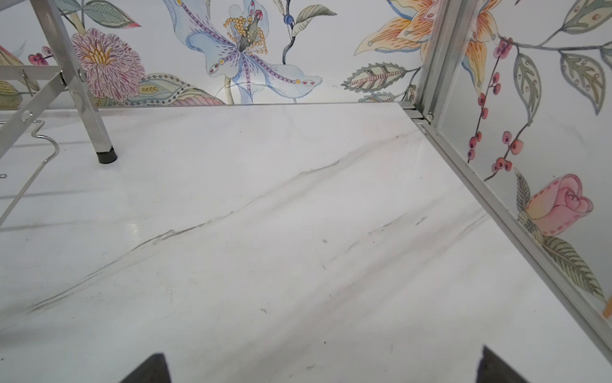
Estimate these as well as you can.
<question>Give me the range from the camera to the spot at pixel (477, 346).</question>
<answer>7.8 inches</answer>
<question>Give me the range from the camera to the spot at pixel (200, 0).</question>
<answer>16.1 inches</answer>
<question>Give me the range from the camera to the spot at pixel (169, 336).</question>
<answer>7.8 inches</answer>
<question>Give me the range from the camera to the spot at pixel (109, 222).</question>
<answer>10.5 inches</answer>
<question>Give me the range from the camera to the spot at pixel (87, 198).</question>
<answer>11.2 inches</answer>
